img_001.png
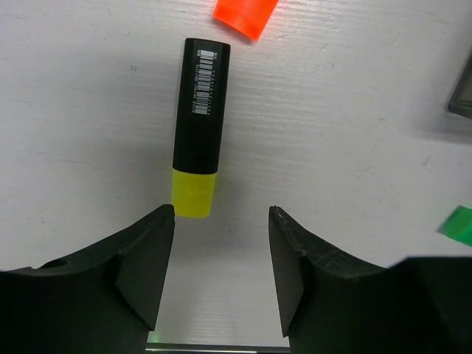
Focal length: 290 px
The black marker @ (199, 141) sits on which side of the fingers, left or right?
Left, I think.

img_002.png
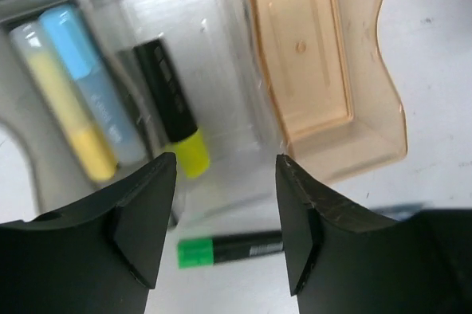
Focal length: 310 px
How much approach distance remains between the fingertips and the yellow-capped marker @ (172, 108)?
The yellow-capped marker @ (172, 108) is 70 millimetres ahead.

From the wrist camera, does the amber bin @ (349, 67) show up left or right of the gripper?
Right, that's it.

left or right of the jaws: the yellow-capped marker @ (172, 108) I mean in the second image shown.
I'd say left.

